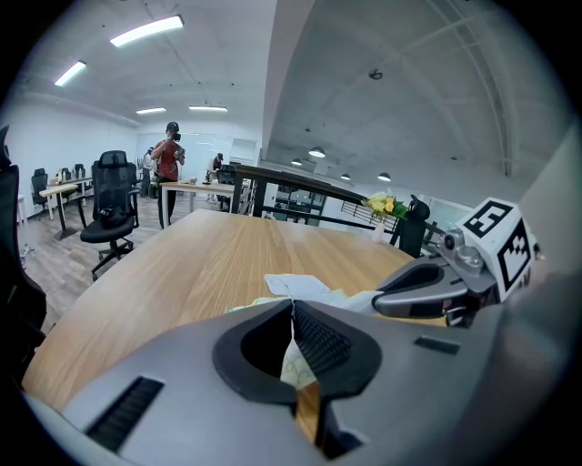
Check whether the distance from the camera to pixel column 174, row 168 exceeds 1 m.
Yes
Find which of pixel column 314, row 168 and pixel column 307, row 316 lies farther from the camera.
Pixel column 314, row 168
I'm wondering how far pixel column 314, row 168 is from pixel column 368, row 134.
3.11 m
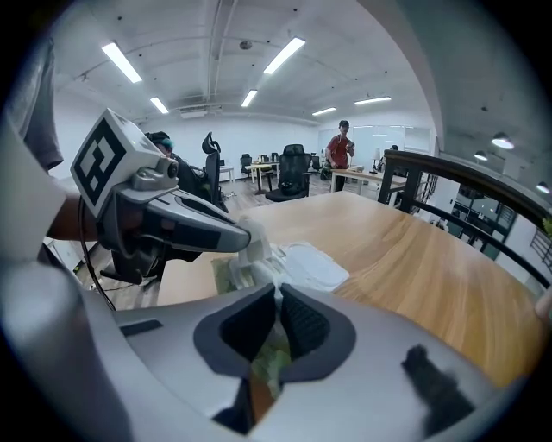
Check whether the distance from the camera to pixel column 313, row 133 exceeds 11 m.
No
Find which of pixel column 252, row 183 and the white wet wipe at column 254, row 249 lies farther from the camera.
Pixel column 252, row 183
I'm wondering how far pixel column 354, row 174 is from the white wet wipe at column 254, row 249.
1.85 m
